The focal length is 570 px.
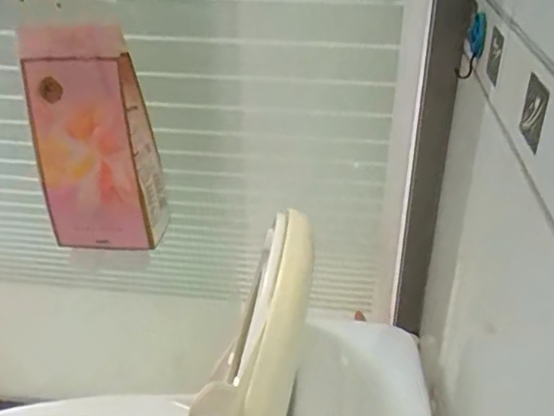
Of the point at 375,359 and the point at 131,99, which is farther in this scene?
the point at 131,99

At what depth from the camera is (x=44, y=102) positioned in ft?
2.630

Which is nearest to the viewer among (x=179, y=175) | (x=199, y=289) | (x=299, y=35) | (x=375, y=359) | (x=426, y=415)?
(x=426, y=415)

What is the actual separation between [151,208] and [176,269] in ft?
0.597

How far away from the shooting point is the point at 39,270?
1.064 meters

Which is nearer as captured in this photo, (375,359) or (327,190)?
(375,359)

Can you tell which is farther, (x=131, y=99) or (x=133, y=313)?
(x=133, y=313)

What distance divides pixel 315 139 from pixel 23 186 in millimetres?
476

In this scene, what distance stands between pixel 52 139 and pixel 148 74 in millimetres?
167

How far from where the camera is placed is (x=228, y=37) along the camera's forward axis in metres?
0.745

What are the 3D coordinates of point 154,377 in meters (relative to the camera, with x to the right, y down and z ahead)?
(-0.245, 0.339, 1.138)

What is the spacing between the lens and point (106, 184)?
0.822 m

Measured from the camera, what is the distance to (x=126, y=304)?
3.664ft

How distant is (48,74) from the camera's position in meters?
0.790

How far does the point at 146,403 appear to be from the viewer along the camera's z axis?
3.006 ft

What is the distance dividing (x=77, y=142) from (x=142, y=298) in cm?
39.2

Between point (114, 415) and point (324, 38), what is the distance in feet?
2.137

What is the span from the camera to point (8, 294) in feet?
3.870

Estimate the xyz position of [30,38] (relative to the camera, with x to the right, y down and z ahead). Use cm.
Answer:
(-32.9, -22.6, 77.0)

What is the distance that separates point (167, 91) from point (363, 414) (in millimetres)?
518

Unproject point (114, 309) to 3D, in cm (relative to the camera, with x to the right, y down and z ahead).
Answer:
(-32.1, 20.1, 113.2)

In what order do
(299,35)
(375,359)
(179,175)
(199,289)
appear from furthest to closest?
(199,289) > (179,175) > (299,35) > (375,359)

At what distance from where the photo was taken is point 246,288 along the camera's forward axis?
98.0 centimetres
